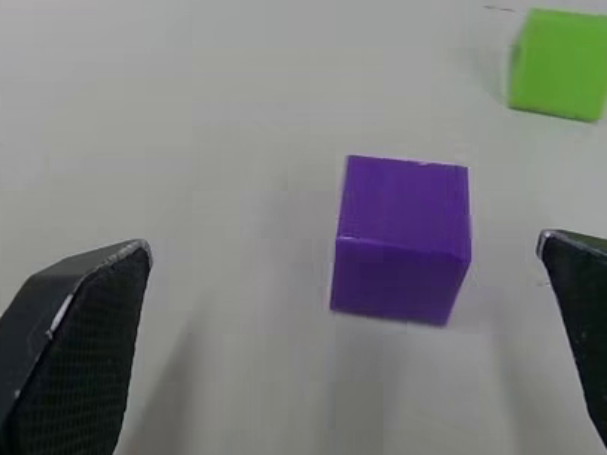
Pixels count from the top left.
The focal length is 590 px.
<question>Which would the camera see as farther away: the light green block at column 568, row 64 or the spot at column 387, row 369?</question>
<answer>the light green block at column 568, row 64</answer>
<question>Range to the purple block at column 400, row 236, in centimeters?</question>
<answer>It's about 11.5 centimetres away.</answer>
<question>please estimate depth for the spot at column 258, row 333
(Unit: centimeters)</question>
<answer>Approximately 12.8 centimetres.</answer>
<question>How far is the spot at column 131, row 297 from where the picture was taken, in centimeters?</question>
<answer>I'd estimate 9.2 centimetres.</answer>
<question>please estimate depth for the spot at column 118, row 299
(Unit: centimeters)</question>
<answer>Its depth is about 8.5 centimetres.</answer>
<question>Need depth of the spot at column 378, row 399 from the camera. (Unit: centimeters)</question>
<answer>About 11.9 centimetres from the camera.</answer>
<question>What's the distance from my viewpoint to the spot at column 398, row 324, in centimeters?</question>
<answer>Approximately 13.2 centimetres.</answer>
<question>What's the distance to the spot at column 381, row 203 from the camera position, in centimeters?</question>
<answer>Depth: 12.1 centimetres.</answer>
